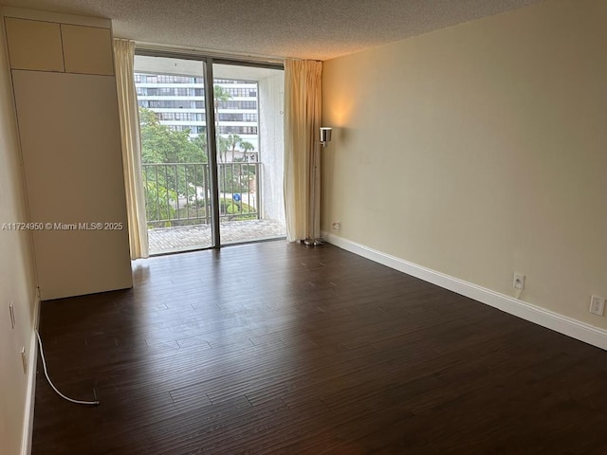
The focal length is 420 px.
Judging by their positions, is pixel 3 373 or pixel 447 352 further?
pixel 447 352

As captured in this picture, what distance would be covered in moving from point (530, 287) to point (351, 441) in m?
2.06

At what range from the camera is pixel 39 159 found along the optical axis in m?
3.42

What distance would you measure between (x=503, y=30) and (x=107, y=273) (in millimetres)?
3901

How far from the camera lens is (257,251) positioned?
5.21 metres

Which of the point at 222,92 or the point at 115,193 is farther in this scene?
the point at 222,92

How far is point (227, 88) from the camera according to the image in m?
5.74

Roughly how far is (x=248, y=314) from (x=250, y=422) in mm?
1320

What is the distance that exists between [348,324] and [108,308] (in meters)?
1.98

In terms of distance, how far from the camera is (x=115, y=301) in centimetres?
361

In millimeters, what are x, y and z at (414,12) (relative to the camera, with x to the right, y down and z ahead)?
(855, -1648, 3205)

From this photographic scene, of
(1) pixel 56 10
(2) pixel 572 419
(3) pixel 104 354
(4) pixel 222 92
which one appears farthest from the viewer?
(4) pixel 222 92

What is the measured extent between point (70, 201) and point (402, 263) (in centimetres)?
323

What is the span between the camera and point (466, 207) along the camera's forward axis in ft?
12.1

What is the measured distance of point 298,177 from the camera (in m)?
5.54

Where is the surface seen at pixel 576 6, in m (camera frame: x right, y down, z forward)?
(1.77, -1.44, 2.72)

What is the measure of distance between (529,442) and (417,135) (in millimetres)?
2879

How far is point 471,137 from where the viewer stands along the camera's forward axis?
3551 mm

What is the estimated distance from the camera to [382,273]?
4406 millimetres

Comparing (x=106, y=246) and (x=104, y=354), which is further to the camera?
(x=106, y=246)

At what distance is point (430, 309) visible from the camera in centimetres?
346

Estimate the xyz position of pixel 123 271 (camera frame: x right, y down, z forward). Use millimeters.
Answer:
(-1676, 411, 3896)

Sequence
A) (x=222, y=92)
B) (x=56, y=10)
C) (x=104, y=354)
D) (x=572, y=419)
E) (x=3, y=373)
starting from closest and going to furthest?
(x=3, y=373), (x=572, y=419), (x=104, y=354), (x=56, y=10), (x=222, y=92)
